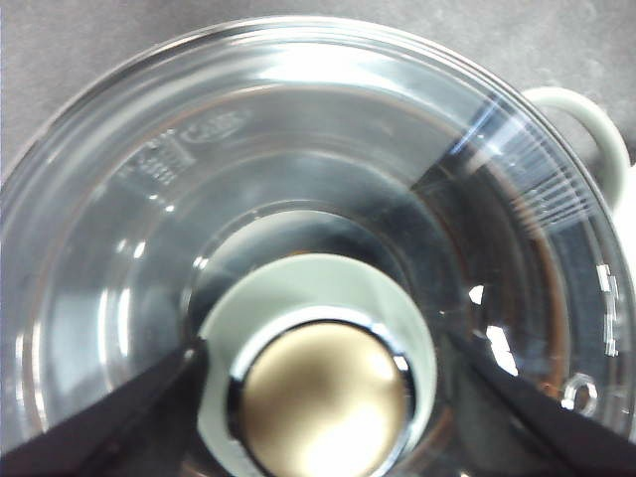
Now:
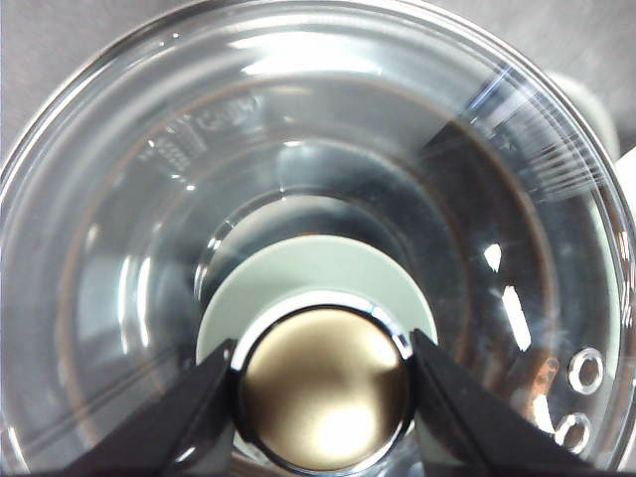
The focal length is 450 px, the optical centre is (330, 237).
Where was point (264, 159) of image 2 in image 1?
[256, 171]
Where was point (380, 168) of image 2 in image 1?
[379, 182]
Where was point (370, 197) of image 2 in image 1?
[366, 212]
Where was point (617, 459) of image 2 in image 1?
out of view
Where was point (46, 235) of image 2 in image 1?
[14, 261]
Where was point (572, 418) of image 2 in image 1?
hidden
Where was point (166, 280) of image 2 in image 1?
[150, 305]
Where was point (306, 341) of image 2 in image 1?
moved
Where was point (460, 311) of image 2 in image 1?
[460, 333]
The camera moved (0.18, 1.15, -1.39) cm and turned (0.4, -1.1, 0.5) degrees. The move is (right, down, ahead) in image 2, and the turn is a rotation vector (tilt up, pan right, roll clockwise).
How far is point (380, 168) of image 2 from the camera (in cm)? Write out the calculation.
Same point in image 1: (379, 182)
Lens distortion: small
With the camera's turn undone = (379, 182) rotated by (-0.4, 1.1, -0.5) degrees = (387, 185)
Disparity in y = 185 - 168 = 17 px
Pixels from centre = 185 - 237 = -52 px
Depth = (focal length × move down - pixels from centre × move ahead) / disparity = (450 × 1.15 - (-52) × (-1.39)) / 17 = (517.5 - 72.28) / 17 = 445.22 / 17 = 26.2 cm
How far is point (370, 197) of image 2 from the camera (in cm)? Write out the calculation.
Same point in image 1: (366, 212)
Lens distortion: small
With the camera's turn undone = (366, 212) rotated by (-0.4, 1.1, -0.5) degrees = (374, 215)
Disparity in y = 215 - 197 = 18 px
Pixels from centre = 215 - 237 = -22 px
Depth = (focal length × move down - pixels from centre × move ahead) / disparity = (450 × 1.15 - (-22) × (-1.39)) / 18 = (517.5 - 30.58) / 18 = 486.92 / 18 = 27.1 cm
